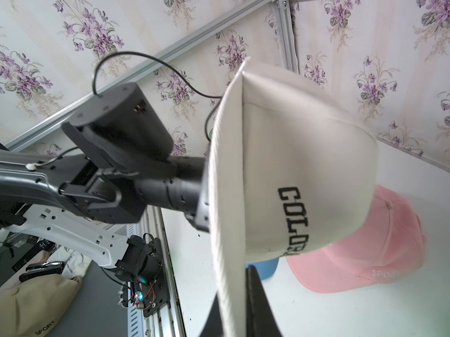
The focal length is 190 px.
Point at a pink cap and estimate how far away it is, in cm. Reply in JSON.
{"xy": [374, 248], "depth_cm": 33.6}
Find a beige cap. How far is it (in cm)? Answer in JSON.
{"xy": [31, 306], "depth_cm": 51.0}
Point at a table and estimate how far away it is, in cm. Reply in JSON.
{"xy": [446, 233], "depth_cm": 38.0}
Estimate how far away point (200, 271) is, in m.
0.510
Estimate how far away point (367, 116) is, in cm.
60.7
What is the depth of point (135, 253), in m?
0.473
